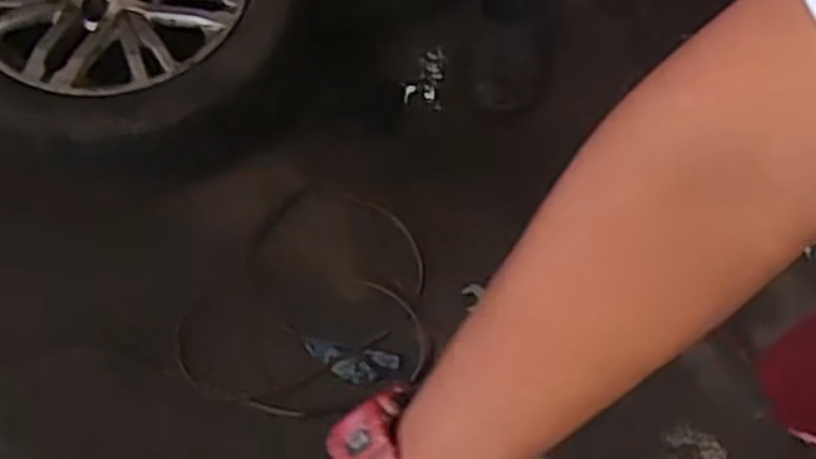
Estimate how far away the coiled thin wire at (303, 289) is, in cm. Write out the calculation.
Edges: (177, 339), (429, 339)
Physical size ~ 36.3 cm
Apparent size = 429 - 177 = 252 px
Focal length ~ 870 px
Distance = focal length * physical size / apparent size = 870 * 36.3 / 252 = 125.3 cm
